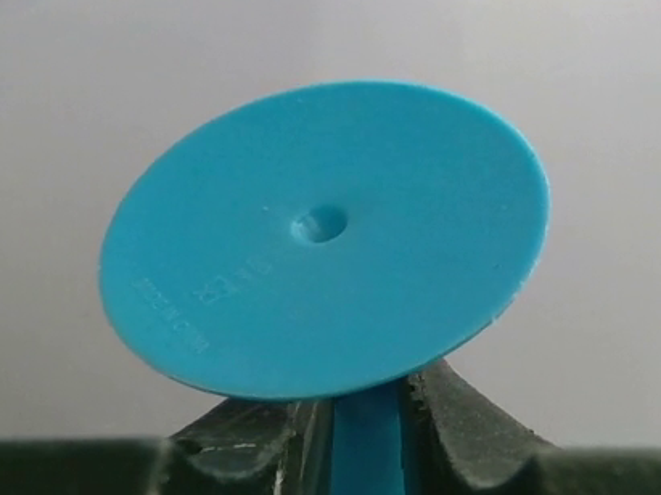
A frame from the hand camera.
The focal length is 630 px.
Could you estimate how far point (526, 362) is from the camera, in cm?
53.5 centimetres, roughly.
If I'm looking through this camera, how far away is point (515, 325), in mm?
It's roughly 533 millimetres from the lens.
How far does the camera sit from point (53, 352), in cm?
Maybe 53.0 centimetres.
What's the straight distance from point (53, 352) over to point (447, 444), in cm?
About 51.8 centimetres.
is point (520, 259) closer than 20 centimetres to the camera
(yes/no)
yes
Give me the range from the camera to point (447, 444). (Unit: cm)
I'd estimate 7.6 centimetres.
